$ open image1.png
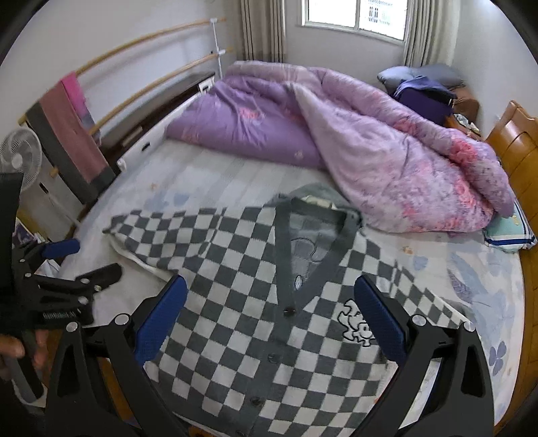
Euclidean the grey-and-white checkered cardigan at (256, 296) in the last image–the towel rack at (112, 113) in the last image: 78.1 inches.
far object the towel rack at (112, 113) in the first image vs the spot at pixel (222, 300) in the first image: The towel rack at (112, 113) in the first image.
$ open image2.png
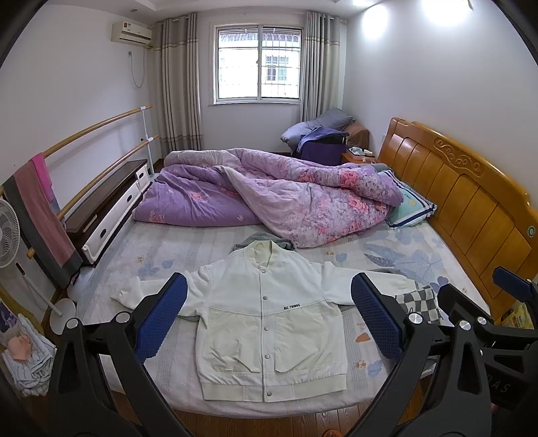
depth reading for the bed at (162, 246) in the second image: 36.8 inches.
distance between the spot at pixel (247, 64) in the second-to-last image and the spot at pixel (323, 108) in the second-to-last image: 26.7 inches.
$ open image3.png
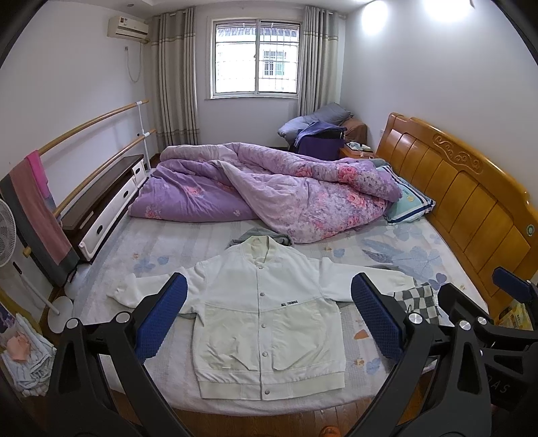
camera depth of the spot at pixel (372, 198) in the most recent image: 41.0 inches.
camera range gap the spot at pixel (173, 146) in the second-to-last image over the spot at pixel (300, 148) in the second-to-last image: 32.2 inches.
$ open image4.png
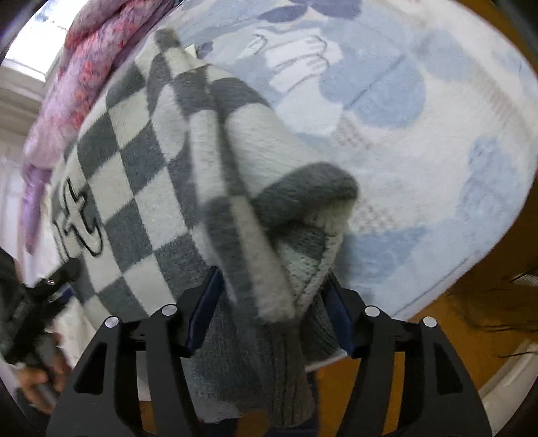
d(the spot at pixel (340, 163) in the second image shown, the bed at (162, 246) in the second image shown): 79.6 inches.
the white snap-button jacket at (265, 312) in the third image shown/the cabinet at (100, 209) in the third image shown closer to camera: The white snap-button jacket.
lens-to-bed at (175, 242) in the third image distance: 36.4 inches.
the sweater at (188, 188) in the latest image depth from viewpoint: 4.4 inches.
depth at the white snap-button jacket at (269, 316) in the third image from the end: 26.2 inches.
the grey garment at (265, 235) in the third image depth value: 38.1 inches.
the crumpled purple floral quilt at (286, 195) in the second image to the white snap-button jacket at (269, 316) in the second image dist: 25.1 inches.
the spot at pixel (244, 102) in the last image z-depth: 4.3 inches.
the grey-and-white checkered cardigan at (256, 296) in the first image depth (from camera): 18.5 inches.
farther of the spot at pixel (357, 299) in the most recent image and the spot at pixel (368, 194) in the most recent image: The spot at pixel (368, 194) in the most recent image.
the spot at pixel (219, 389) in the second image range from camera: 17.4 inches.
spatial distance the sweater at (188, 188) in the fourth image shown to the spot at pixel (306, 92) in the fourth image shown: 4.1 inches.
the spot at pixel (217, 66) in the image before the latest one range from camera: 99.8 inches.
